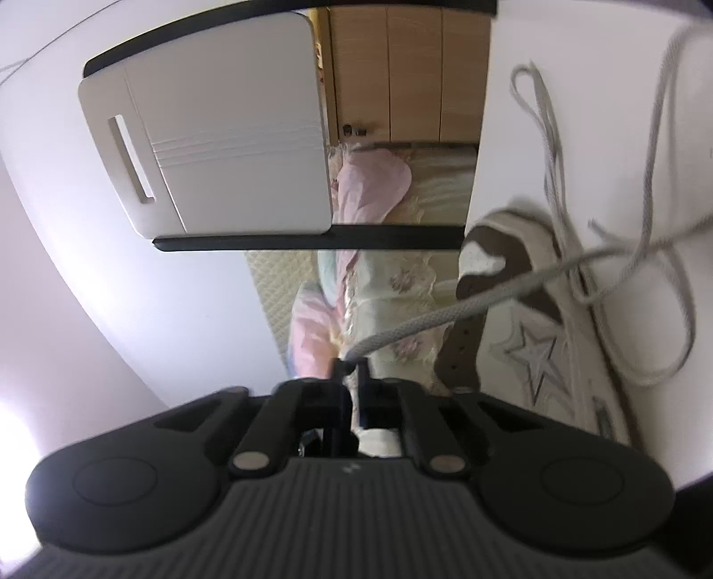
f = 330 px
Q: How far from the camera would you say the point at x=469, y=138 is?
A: About 853 millimeters.
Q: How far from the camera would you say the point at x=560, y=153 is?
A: About 186 millimeters.
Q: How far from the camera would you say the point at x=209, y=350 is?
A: About 2201 millimeters.
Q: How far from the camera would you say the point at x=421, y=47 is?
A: About 672 millimeters.
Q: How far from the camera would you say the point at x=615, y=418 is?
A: About 124 millimeters.
